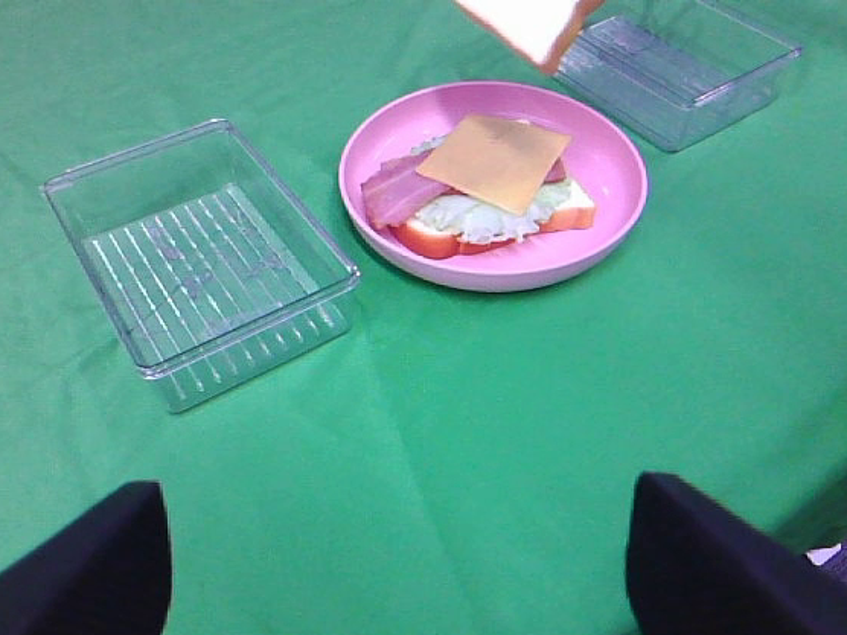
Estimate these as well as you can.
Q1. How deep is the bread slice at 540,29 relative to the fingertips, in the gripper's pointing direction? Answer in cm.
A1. 34.1 cm

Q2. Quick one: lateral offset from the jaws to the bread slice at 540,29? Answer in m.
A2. right 0.083 m

